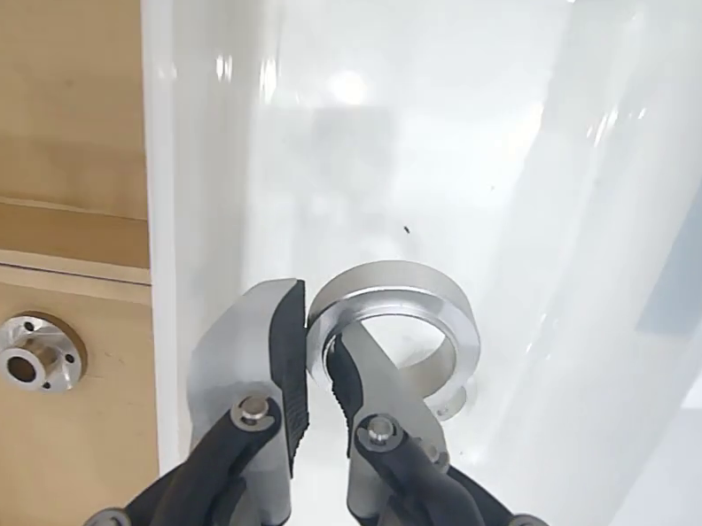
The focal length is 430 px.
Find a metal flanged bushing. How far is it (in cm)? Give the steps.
Position in the image: (37, 347)
Edges: (39, 314), (39, 390)
Size in the image = 390 - 314 = 76 px
Real size: about 4.8 cm
Depth = focal length * real size / size in the image = 430 * 4.8 / 76 = 27.2 cm
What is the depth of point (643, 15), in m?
0.180
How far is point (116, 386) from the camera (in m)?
0.277
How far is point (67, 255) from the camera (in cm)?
17.5
